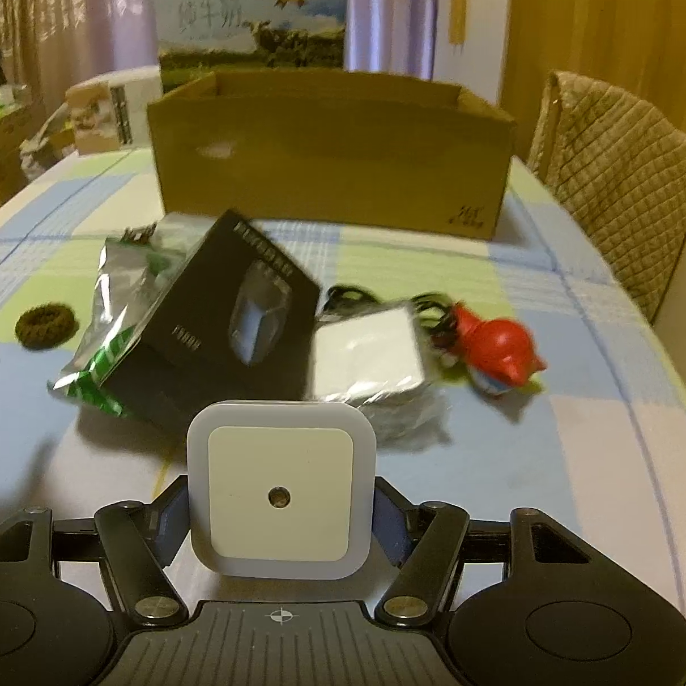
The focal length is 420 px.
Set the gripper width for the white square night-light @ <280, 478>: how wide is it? 52 mm
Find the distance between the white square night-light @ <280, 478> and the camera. 115 mm
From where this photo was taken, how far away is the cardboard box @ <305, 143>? 328 mm
